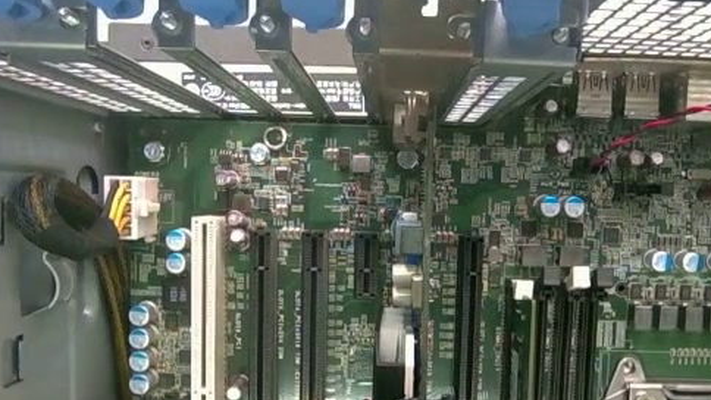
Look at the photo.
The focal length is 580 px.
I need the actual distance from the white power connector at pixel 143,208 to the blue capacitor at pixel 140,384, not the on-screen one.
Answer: About 70 mm
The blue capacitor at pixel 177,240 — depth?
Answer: About 224 mm
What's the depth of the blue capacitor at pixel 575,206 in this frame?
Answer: About 225 mm
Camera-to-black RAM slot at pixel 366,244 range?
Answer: About 229 mm
